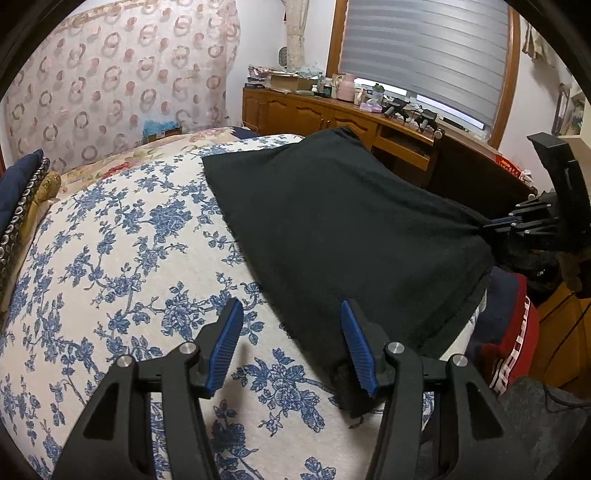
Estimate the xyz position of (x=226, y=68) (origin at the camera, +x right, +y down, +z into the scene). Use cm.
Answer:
(-62.7, -167.0, 158.9)

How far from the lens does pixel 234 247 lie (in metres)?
0.20

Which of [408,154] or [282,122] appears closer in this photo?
[408,154]

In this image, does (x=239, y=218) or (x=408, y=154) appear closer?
(x=239, y=218)

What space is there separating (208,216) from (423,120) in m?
1.41

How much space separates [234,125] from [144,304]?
2.37 m

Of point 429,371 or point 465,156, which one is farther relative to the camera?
point 465,156

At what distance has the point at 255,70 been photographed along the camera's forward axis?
1681 millimetres

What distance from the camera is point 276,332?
146 mm

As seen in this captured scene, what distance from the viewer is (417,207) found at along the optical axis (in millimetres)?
227

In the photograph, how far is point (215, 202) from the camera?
243 millimetres

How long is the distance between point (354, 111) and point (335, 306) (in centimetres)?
141.8

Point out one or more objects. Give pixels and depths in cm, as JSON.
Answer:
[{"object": "bed", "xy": [110, 258], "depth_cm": 16.2}]

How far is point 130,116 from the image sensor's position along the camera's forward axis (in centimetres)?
130.5

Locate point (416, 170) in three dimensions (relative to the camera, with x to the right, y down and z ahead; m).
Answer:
(0.852, -0.522, 1.351)

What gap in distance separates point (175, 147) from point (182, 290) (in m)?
1.22

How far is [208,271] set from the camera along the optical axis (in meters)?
0.17

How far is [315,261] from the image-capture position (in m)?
0.17
